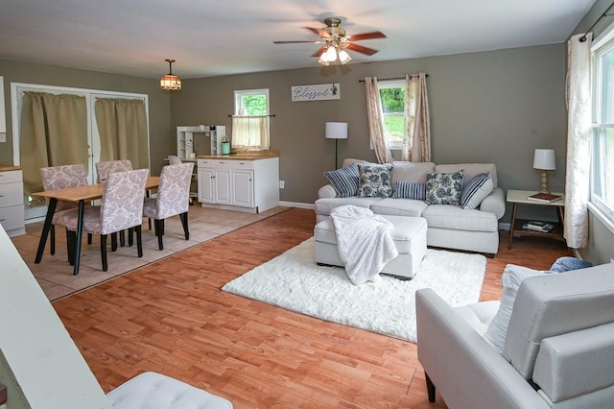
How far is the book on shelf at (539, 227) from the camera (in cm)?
465.2
